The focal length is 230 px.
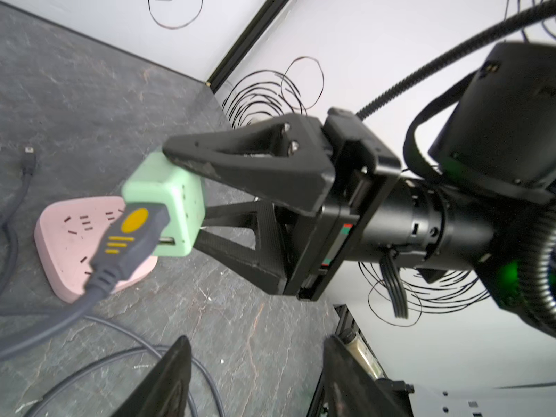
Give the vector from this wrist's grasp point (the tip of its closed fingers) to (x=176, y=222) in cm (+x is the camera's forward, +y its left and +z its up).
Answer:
(0.6, 3.7, 4.5)

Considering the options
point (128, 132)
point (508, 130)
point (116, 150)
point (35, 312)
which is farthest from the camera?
point (128, 132)

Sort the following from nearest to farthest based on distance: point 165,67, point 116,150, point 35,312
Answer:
point 35,312, point 116,150, point 165,67

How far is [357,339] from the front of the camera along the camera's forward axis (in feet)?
1.75

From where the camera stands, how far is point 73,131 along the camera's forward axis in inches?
11.42

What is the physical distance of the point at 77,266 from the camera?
20.2 cm

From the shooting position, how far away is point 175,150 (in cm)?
10.5

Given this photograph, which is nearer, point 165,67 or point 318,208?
point 318,208

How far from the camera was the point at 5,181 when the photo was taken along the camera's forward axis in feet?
0.69

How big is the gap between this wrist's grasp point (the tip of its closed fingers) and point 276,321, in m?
0.36

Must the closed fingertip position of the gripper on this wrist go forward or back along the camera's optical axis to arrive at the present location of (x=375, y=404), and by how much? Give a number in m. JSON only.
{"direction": "back", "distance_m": 0.032}

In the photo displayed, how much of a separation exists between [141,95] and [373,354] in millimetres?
811

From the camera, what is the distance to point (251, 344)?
0.35 m

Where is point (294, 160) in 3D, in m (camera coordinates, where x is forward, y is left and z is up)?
(0.102, -0.007, 0.019)

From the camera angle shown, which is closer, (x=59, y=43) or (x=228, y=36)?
(x=59, y=43)

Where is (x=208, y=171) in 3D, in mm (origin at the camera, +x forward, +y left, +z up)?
(104, 32, 16)

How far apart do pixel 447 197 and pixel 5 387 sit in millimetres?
330

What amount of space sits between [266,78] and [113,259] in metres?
0.69

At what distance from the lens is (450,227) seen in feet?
0.46

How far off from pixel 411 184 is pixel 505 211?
0.199ft

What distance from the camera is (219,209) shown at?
6.42 inches

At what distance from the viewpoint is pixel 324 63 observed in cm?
59.7

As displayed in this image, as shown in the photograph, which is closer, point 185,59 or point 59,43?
point 59,43

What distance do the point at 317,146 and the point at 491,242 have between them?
0.398 feet

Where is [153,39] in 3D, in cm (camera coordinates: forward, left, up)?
(50.4, 28.1, 35.4)

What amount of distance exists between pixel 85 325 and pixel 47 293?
44 millimetres

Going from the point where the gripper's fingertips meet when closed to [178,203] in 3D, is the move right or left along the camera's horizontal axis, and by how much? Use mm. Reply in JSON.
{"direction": "left", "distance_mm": 35}
